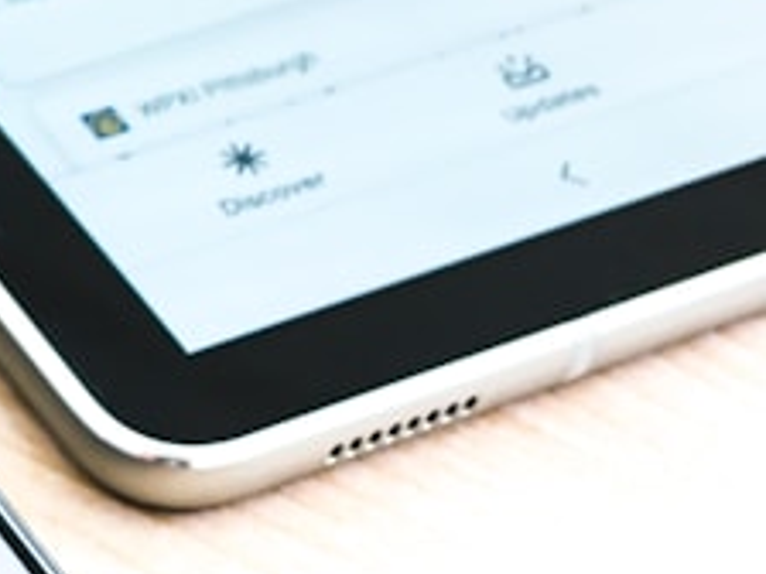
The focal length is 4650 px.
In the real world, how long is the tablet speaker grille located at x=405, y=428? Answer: Approximately 0.013 m
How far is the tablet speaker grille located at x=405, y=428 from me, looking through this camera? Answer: Approximately 0.378 m
